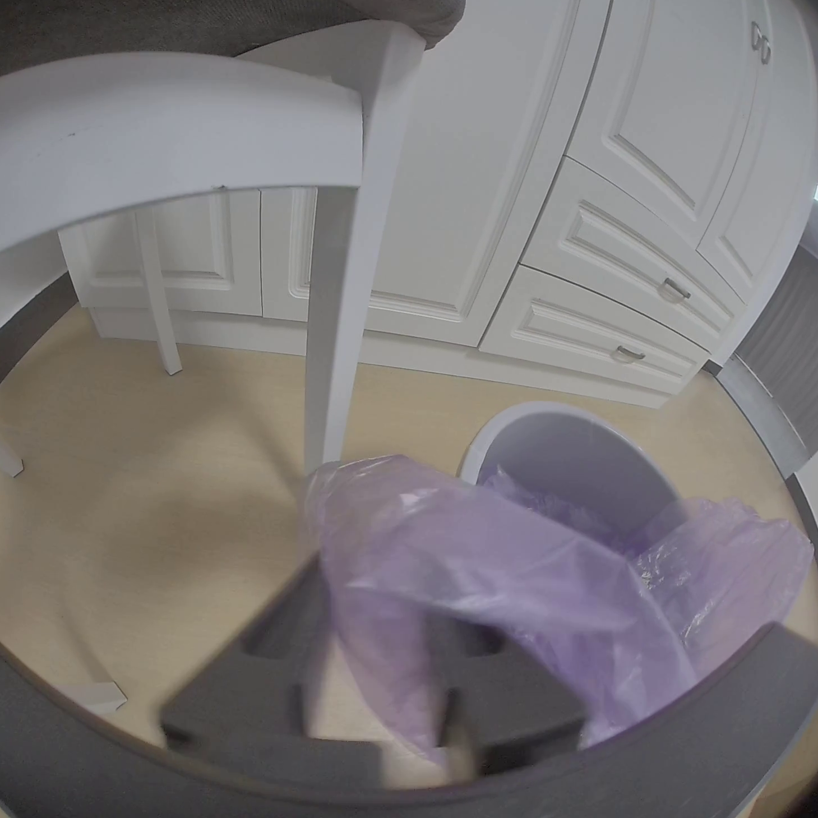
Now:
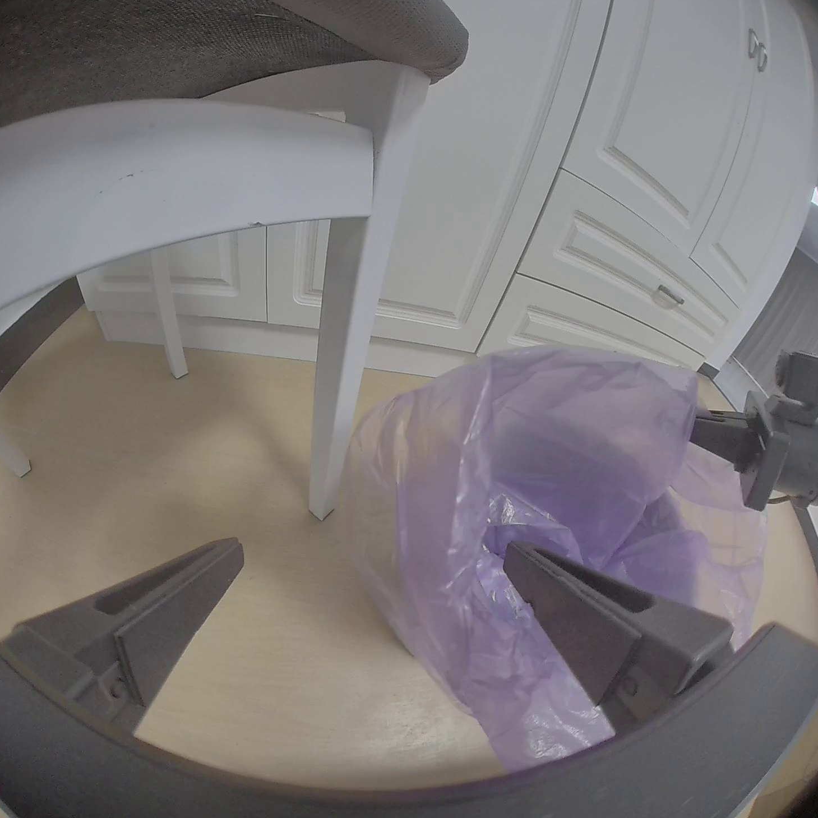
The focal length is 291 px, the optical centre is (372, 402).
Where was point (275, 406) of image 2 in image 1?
[270, 402]
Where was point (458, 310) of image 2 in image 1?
[460, 303]
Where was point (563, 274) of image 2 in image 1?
[567, 266]
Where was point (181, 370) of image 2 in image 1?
[175, 366]
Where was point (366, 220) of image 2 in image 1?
[356, 191]
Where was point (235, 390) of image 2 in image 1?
[230, 386]
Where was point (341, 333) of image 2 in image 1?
[331, 321]
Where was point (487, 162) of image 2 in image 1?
[489, 149]
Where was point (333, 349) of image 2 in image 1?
[323, 338]
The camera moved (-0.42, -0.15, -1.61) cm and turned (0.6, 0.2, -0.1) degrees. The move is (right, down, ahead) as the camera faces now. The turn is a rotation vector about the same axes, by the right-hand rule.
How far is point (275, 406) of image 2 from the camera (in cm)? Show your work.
Same point in image 1: (270, 402)
Lens distortion: small
Without the rotation = (270, 402) rotated by (-0.6, -0.2, 0.1) degrees = (269, 405)
Parallax in x = 269 - 275 = -6 px, too small to triangulate
Depth: about 48.0 cm
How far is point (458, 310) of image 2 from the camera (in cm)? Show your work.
Same point in image 1: (460, 303)
Lens distortion: small
Without the rotation = (460, 303) rotated by (-0.6, -0.2, 0.1) degrees = (459, 307)
Parallax in y = 307 - 310 = -3 px, too small to triangulate
Depth: about 49.2 cm
